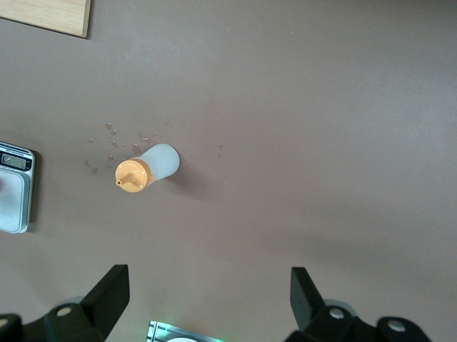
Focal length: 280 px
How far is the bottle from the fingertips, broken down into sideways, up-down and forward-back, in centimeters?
To get to the bottle: 10.9cm left, 4.0cm up and 32.5cm forward.
